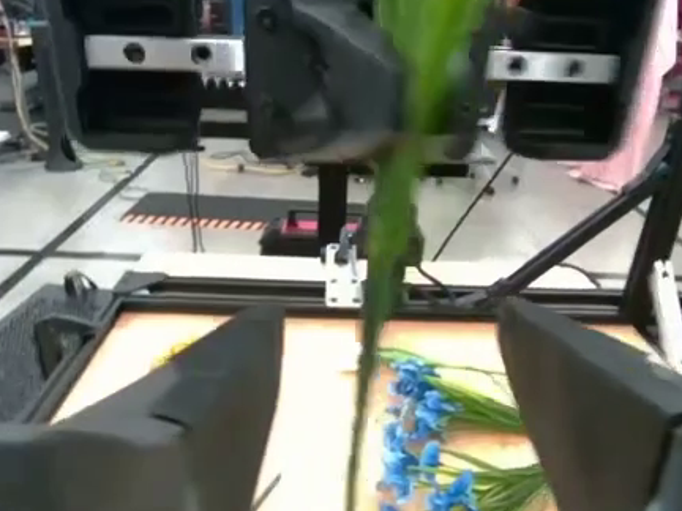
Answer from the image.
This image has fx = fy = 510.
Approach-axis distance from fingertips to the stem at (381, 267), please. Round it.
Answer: about 2 cm
